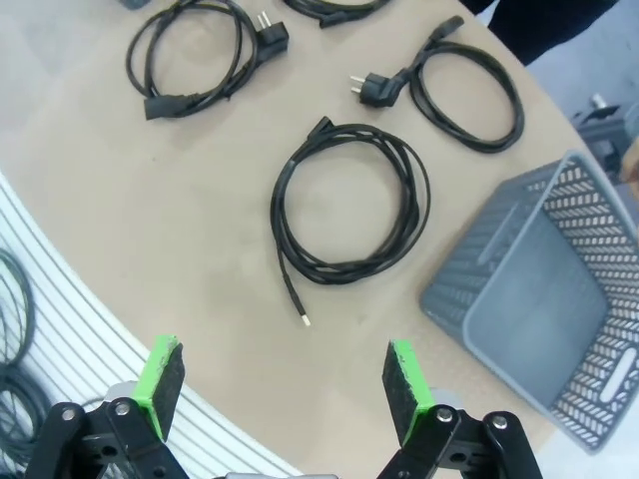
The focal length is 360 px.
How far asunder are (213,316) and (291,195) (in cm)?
15.3

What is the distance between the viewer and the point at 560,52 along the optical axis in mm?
1315

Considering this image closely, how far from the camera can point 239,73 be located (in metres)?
0.365

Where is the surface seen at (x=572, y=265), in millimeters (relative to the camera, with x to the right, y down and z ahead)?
(343, 27, 413)

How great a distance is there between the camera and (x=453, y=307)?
304 mm

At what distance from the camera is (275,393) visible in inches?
14.52

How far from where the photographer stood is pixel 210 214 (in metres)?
0.372

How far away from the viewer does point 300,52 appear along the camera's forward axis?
38.3 cm

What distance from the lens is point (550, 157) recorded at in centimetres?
41.4

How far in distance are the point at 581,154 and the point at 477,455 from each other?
12.80 inches

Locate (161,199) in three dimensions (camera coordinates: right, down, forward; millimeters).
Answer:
(-176, -52, 370)

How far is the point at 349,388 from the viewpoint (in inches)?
14.78

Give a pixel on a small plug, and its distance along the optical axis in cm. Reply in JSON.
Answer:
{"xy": [305, 321], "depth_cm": 36.9}

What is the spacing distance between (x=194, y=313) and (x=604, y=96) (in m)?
2.032

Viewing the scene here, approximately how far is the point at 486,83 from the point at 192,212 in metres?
0.395
